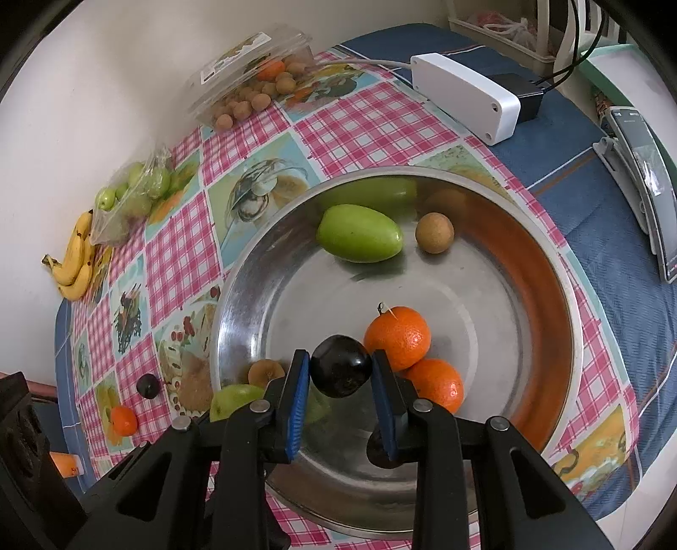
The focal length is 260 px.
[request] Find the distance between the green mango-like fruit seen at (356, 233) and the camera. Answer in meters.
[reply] 0.150 m.
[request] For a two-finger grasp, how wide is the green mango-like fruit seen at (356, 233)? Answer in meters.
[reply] Best guess: 0.034 m.
